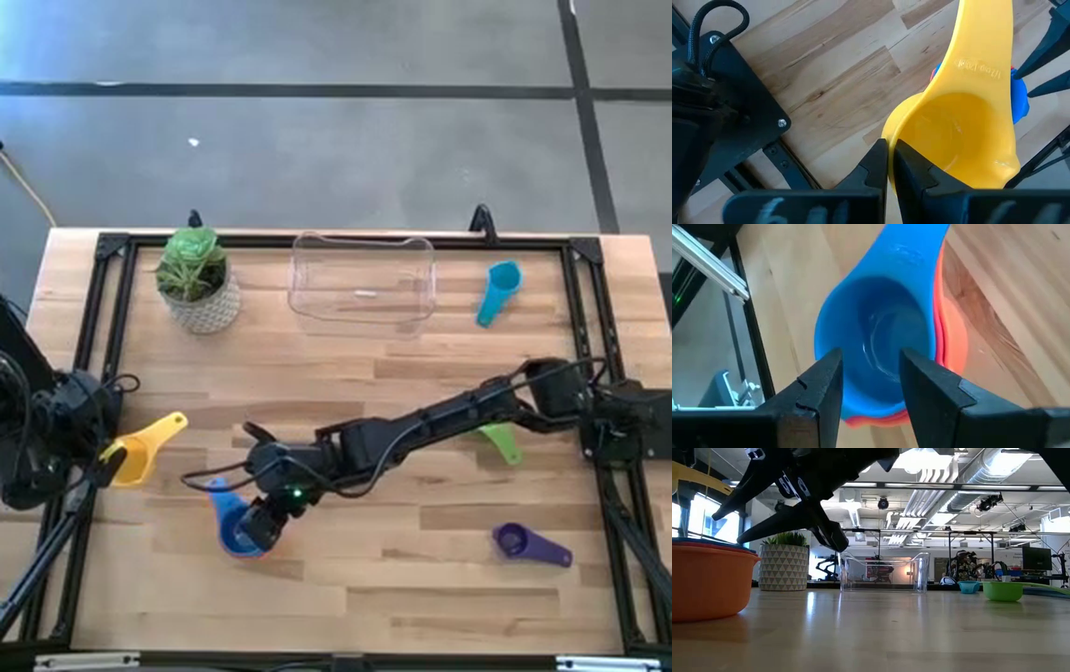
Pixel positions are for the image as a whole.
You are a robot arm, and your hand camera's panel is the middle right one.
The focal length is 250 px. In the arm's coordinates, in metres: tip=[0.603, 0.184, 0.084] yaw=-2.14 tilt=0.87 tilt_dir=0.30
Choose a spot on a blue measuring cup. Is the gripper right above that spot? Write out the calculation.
Blue measuring cup: pixel (880, 340)
Going straight down, the gripper lands at: (944, 355)
Gap right in the image: about -0.023 m
Gap up in the image: about 0.009 m
Image right, in the arm's axes = (cos(yaw), sin(yaw)) = (cos(-2.14), sin(-2.14)) = (-0.539, -0.842)
Image up, in the arm's axes = (-sin(yaw), cos(yaw)) = (0.842, -0.539)
Move = gap right * image right + gap up * image up = -0.023 * (-0.539, -0.842) + 0.009 * (0.842, -0.539) = (0.020, 0.015) m
Target = tip + move = (0.603, 0.184) + (0.020, 0.015) = (0.623, 0.199) m
Length of the move = sqrt(0.020^2 + 0.015^2) = 0.025 m
Lined up (within 0.02 m)? 0.025 >= 0.02, so no
